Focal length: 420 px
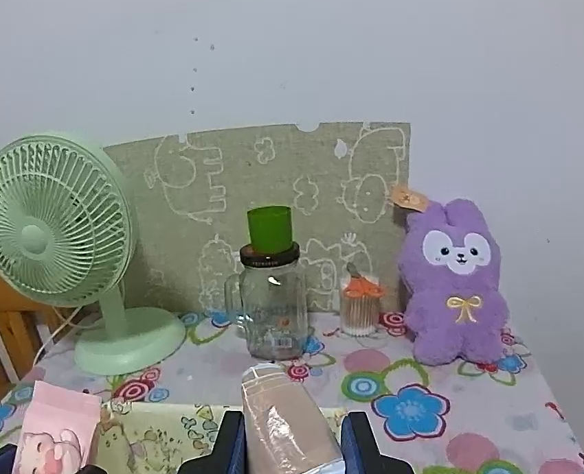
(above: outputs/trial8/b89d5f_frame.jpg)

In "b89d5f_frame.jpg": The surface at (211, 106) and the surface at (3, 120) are 0.40 m apart.
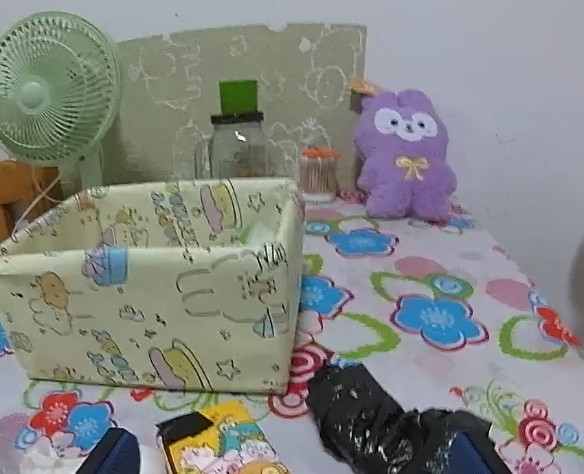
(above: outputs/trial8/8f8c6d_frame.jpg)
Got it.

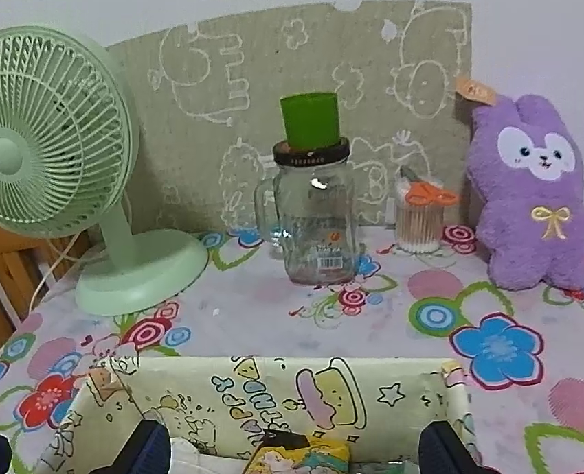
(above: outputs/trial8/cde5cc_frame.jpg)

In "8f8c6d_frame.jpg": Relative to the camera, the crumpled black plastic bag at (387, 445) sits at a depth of 0.18 m.
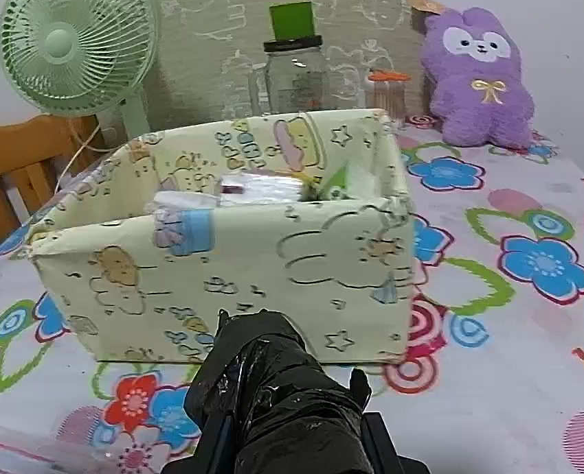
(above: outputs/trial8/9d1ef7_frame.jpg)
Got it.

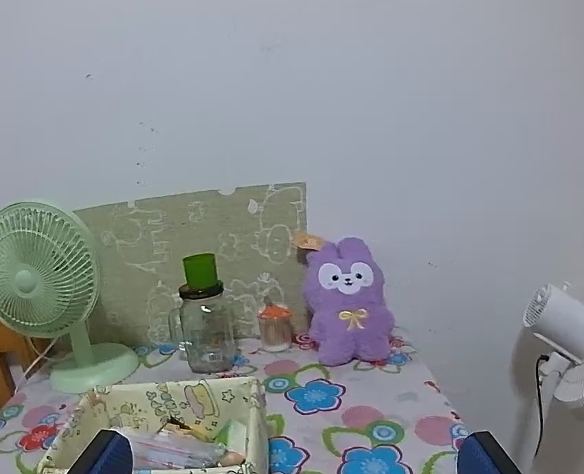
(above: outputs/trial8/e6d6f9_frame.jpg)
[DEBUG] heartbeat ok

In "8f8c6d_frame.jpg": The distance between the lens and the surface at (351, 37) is 0.62 m.
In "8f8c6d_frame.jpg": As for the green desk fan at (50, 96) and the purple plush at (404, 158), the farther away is the purple plush.
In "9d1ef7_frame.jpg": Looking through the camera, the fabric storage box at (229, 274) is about 0.19 m away.
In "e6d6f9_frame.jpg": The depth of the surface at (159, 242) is 0.76 m.
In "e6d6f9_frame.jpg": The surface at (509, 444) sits 0.86 m from the camera.
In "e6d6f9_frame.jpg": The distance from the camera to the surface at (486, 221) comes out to 0.78 m.
